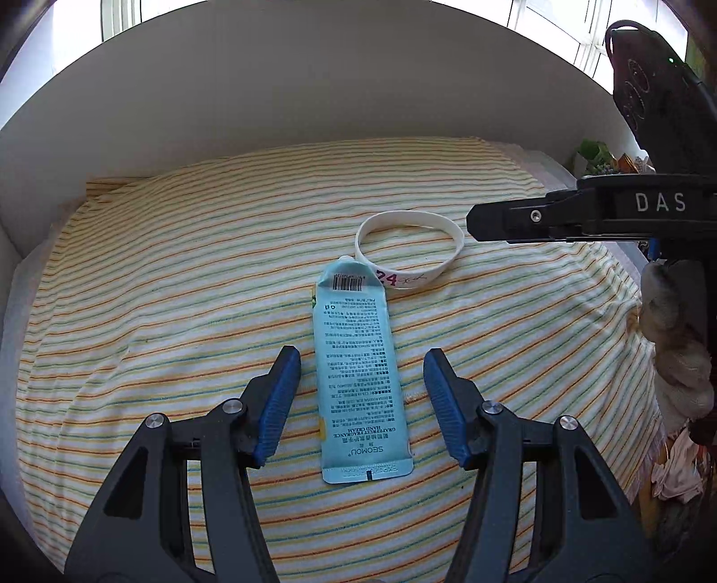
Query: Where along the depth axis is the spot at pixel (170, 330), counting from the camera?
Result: In camera coordinates, the spot at pixel (170, 330) has a depth of 12.4 cm.
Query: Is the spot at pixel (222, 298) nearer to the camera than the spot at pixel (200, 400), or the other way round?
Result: Of the spot at pixel (200, 400) and the spot at pixel (222, 298), nearest the camera position is the spot at pixel (200, 400).
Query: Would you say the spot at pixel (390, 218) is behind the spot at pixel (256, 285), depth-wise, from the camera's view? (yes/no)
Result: Yes
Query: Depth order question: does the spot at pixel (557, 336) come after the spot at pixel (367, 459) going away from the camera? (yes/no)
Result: Yes
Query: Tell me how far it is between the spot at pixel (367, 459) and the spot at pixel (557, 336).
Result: The segment joining the spot at pixel (367, 459) and the spot at pixel (557, 336) has a length of 13.1 cm.
